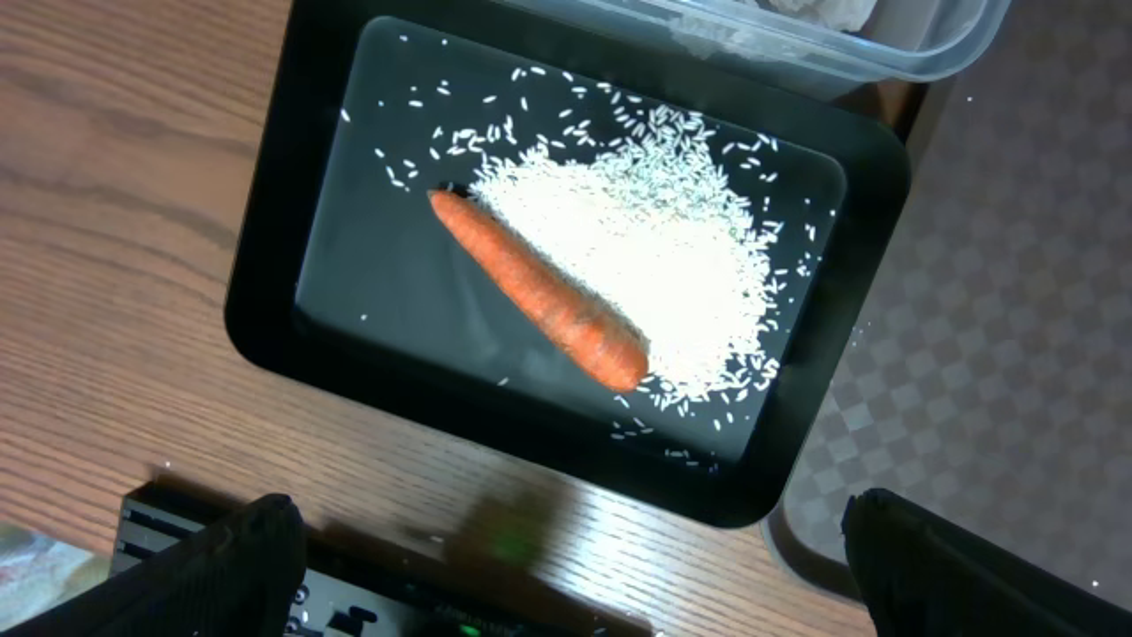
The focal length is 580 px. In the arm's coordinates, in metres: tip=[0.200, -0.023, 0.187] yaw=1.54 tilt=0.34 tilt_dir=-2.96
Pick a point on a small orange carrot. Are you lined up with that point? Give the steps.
Small orange carrot: at (584, 328)
Going straight down, the gripper lands at: (595, 346)
Gap right in the image ~ -0.005 m
Gap up in the image ~ 0.008 m
Image right, in the arm's axes = (cos(yaw), sin(yaw)) = (cos(1.54), sin(1.54)) = (0.031, 1.000)
Image up, in the arm's axes = (-sin(yaw), cos(yaw)) = (-1.000, 0.031)
Move = gap right * image right + gap up * image up = -0.005 * (0.031, 1.000) + 0.008 * (-1.000, 0.031) = (-0.008, -0.005) m
Goal = tip + move = (0.200, -0.023) + (-0.008, -0.005) = (0.192, -0.028) m
Distance to move = sqrt((-0.008)**2 + (-0.005)**2) = 0.009 m
Lined up (within 0.02 m)? 0.009 < 0.02, so yes
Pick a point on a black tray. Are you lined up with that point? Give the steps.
Black tray: at (324, 262)
Going straight down, the gripper lands at: (595, 346)
Gap right in the image ~ -0.143 m
Gap up in the image ~ 0.036 m
Image right, in the arm's axes = (cos(yaw), sin(yaw)) = (cos(1.54), sin(1.54)) = (0.031, 1.000)
Image up, in the arm's axes = (-sin(yaw), cos(yaw)) = (-1.000, 0.031)
Move = gap right * image right + gap up * image up = -0.143 * (0.031, 1.000) + 0.036 * (-1.000, 0.031) = (-0.040, -0.142) m
Goal = tip + move = (0.200, -0.023) + (-0.040, -0.142) = (0.160, -0.165) m
Distance to move = sqrt((-0.040)**2 + (-0.142)**2) = 0.148 m
Lined up (within 0.02 m)? 0.148 >= 0.02, so no
